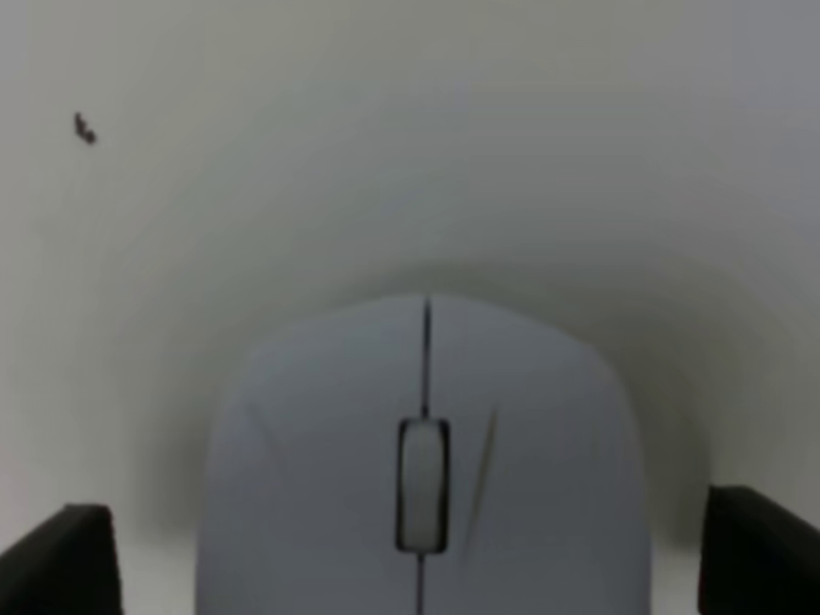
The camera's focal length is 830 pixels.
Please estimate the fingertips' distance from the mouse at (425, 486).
roughly 1.6 centimetres

